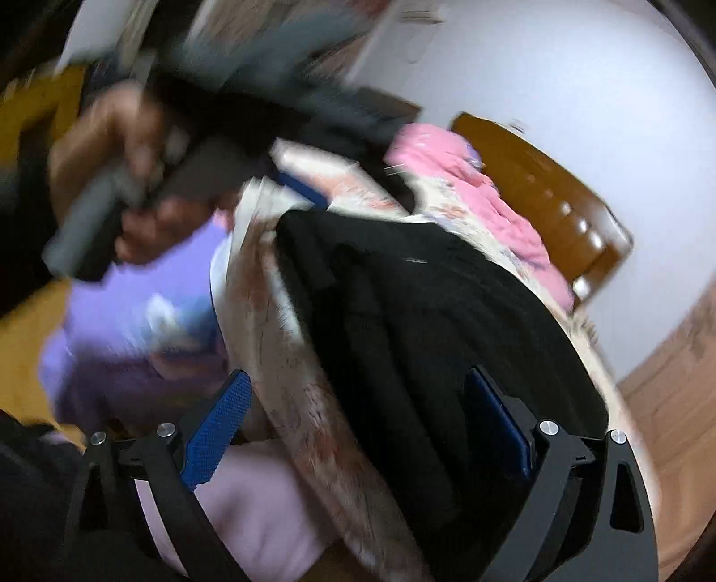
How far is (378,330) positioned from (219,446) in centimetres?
9.5

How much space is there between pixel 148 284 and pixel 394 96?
3472 millimetres

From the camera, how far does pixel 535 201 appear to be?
1472 mm

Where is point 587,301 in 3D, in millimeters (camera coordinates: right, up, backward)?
(1476, -16, -1341)

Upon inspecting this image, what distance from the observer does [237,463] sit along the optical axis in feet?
0.549

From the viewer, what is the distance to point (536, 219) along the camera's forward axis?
1.462 meters

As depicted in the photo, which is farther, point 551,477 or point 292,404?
point 292,404

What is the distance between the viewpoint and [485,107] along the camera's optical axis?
1800mm

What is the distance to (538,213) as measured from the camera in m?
1.455

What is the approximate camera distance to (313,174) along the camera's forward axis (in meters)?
0.343

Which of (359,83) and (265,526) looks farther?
(359,83)

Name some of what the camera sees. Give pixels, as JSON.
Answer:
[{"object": "pants", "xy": [439, 323]}, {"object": "lilac sheet", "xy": [134, 313]}]

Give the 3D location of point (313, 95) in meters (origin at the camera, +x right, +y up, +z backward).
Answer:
(-0.016, 0.072, -0.077)

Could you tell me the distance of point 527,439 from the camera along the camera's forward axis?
0.195 feet

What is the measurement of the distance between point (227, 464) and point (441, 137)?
192.5 centimetres

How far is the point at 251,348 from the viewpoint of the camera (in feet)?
0.653

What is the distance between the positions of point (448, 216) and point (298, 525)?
21.78 inches

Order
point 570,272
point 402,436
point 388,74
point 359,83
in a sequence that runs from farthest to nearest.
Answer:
point 359,83 → point 388,74 → point 570,272 → point 402,436
